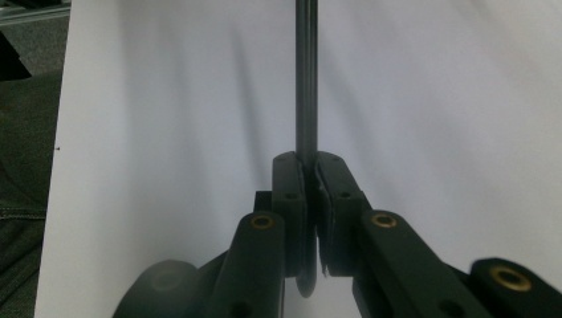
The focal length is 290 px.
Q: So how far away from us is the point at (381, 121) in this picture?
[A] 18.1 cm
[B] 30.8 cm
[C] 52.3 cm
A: A
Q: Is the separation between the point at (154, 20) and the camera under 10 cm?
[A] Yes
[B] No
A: B
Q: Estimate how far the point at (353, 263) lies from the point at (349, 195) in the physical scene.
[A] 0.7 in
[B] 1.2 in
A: A
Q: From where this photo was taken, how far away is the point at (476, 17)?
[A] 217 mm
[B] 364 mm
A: A
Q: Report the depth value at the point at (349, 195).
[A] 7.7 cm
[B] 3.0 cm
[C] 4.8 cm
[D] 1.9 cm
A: A
